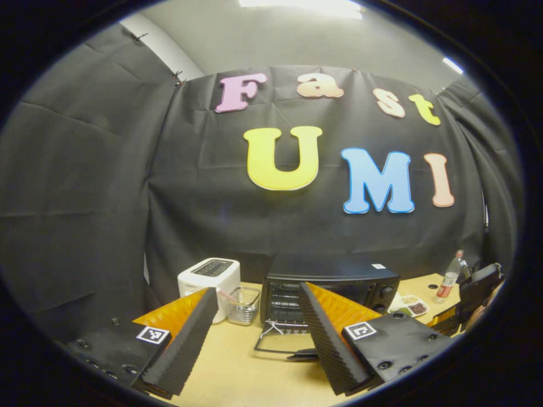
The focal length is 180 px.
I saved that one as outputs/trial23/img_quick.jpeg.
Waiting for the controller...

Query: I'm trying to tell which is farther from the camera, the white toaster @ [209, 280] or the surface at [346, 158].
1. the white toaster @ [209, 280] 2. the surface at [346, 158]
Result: 2
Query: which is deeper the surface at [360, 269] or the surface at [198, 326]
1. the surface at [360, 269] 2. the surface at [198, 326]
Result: 1
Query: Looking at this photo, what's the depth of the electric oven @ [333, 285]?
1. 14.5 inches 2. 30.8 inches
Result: 1
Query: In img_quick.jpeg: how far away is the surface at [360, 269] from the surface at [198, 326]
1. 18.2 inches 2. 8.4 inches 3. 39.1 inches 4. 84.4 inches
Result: 1
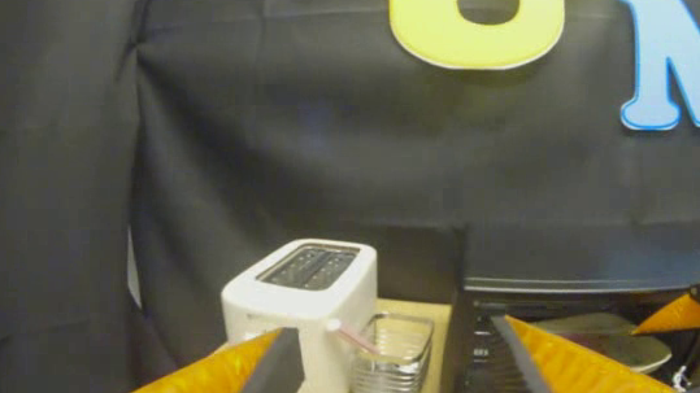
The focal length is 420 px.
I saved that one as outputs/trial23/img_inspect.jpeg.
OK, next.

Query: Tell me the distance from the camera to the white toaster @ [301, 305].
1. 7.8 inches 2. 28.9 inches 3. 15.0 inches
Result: 3
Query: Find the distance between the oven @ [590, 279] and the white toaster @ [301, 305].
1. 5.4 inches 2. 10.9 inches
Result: 2
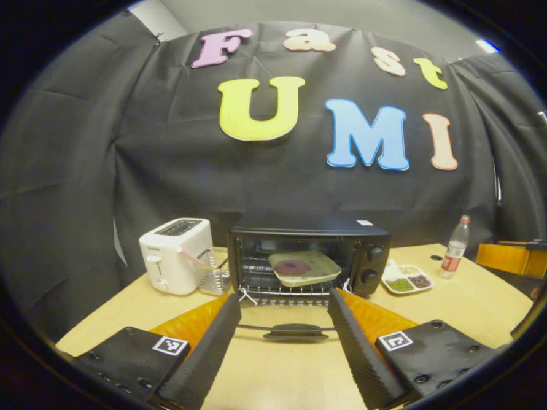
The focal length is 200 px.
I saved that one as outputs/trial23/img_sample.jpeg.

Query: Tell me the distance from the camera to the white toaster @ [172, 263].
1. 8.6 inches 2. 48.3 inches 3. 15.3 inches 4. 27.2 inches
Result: 3
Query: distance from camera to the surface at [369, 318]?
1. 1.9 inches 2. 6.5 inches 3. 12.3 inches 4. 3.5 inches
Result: 4
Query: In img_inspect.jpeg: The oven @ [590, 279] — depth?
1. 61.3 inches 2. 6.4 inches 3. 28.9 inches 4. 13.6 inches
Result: 4
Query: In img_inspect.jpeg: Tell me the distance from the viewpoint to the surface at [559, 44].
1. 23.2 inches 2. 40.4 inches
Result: 1
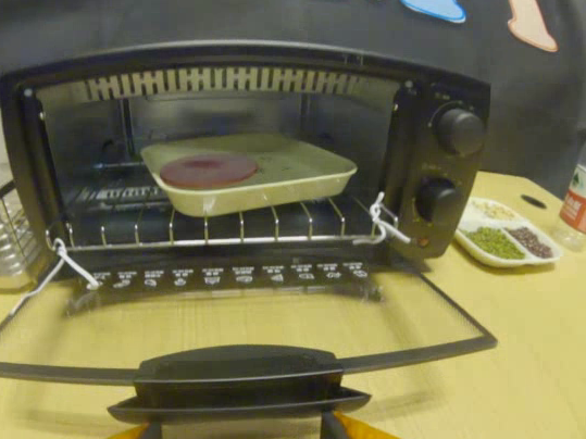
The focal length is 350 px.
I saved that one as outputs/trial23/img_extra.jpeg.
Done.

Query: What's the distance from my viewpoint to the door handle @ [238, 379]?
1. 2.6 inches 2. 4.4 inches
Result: 2
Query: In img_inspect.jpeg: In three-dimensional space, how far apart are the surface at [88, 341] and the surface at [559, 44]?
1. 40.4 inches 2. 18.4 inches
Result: 1
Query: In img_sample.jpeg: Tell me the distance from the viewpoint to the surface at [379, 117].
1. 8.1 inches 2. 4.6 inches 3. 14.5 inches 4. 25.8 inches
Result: 4
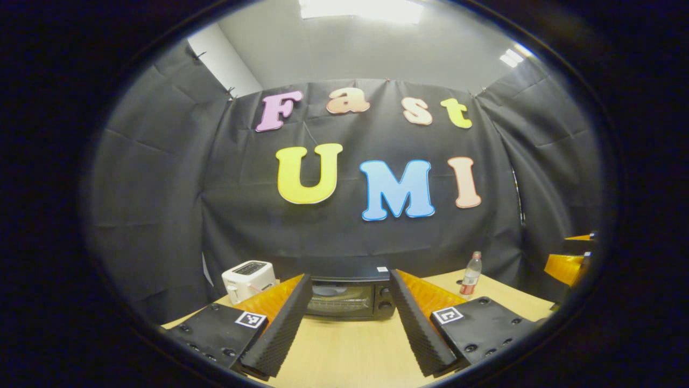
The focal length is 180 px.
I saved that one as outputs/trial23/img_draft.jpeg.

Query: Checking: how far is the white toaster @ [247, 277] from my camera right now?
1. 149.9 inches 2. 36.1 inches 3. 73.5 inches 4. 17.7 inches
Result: 4
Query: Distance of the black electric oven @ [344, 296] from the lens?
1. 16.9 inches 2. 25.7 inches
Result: 1
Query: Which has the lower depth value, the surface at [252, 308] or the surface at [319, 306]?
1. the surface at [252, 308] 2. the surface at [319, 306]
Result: 1
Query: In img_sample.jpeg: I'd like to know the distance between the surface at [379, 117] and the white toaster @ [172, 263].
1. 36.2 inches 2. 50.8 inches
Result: 1
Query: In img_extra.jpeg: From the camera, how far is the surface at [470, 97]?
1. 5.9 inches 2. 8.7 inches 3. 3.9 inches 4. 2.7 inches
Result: 2
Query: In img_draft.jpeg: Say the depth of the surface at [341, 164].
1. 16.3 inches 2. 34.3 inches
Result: 2
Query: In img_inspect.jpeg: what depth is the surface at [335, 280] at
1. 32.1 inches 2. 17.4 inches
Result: 2
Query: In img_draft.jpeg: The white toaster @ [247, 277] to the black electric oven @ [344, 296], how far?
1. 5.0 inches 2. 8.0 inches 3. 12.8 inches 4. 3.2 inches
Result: 3
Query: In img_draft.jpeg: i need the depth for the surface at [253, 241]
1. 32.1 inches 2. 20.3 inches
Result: 1
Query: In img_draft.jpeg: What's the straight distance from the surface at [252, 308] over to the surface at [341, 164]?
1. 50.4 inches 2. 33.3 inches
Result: 2
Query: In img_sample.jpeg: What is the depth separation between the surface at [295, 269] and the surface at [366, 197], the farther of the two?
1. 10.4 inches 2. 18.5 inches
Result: 1
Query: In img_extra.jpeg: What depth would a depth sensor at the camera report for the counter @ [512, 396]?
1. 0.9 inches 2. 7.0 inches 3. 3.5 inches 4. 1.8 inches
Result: 2
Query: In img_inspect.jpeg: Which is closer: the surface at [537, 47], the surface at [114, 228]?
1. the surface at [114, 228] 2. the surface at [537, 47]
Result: 2
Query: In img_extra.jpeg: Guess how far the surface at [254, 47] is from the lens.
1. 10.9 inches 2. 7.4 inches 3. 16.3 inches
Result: 2
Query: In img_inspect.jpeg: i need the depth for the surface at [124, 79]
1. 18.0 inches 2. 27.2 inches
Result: 2
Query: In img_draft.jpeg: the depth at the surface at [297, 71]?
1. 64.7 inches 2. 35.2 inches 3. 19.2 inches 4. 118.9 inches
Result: 1
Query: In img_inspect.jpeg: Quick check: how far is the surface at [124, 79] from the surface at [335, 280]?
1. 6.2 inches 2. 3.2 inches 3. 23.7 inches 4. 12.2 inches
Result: 3
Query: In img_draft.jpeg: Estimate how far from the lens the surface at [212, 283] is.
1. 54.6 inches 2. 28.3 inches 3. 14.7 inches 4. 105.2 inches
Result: 2
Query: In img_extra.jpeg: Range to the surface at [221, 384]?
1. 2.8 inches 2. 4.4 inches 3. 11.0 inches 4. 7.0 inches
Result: 2
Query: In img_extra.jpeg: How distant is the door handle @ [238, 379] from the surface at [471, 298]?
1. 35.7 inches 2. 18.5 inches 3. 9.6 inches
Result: 3
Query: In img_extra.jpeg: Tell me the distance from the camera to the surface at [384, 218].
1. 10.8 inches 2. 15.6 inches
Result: 1
